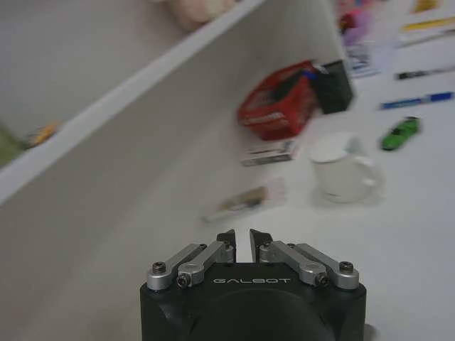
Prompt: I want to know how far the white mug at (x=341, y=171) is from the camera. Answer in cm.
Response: 44.0 cm

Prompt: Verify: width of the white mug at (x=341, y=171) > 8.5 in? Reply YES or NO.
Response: NO

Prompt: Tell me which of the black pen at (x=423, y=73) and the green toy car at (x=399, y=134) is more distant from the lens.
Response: The black pen

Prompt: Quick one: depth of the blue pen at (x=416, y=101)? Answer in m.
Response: 0.584 m

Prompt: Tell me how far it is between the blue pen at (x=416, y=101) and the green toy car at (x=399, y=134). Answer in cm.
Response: 13.0 cm

